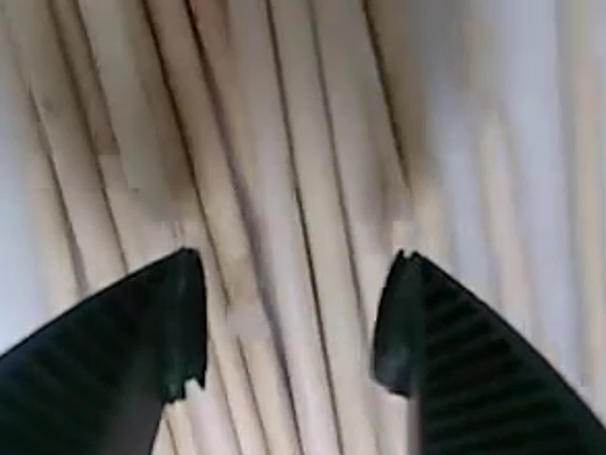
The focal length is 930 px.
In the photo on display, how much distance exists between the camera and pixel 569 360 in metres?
0.162

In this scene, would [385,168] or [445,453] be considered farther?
[385,168]

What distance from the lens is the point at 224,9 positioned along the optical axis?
13.3 centimetres

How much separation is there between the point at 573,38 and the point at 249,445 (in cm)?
8.3

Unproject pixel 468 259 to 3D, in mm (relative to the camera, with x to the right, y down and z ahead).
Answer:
(26, 5, 153)

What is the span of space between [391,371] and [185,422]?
0.158 ft

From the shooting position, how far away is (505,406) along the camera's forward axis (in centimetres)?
10.1

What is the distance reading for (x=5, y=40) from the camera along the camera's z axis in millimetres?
129

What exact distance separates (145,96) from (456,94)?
4.8 centimetres

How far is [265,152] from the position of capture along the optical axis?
14.0 centimetres

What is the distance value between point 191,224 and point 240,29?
0.031m

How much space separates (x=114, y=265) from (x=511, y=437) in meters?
0.069

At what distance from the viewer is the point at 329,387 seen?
0.155 m

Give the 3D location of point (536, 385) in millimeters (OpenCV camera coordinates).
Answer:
(25, 17, 104)

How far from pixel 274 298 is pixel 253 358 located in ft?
0.034

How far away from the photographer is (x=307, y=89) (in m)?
0.138

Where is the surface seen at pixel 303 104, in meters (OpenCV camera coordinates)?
(0.000, -0.018, 0.138)

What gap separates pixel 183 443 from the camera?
0.154 metres

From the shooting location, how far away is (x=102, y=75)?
132 millimetres

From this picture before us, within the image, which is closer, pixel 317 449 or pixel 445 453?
pixel 445 453

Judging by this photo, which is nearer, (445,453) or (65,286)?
(445,453)
